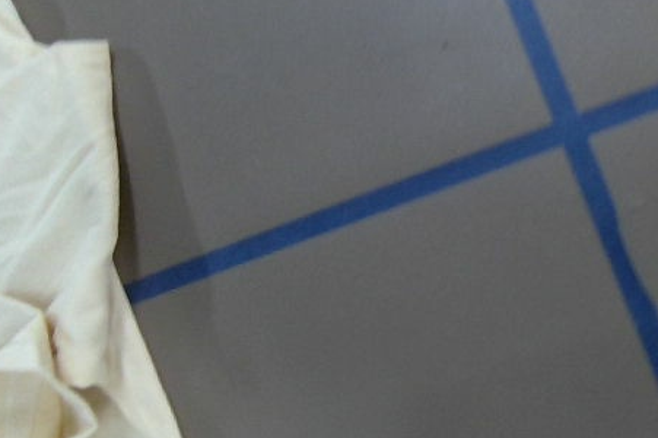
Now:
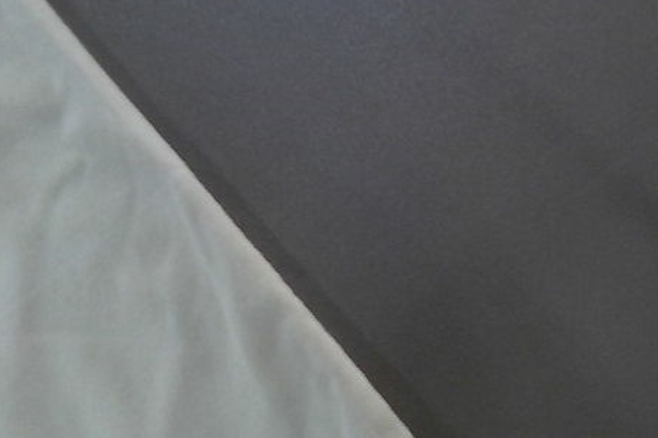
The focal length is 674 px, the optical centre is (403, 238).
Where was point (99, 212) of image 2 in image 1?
out of view
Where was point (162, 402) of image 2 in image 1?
out of view
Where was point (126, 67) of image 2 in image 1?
out of view
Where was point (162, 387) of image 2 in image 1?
out of view
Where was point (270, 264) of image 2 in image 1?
out of view
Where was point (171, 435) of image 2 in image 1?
out of view
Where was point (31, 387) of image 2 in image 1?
out of view
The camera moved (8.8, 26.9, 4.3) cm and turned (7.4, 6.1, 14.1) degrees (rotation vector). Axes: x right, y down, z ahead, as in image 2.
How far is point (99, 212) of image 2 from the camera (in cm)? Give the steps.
Match in image 1: out of view, so can't triangulate
Estimated depth ≈ 17.4 cm
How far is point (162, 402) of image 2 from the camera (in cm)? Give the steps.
Match in image 1: out of view, so can't triangulate
Estimated depth ≈ 16.3 cm
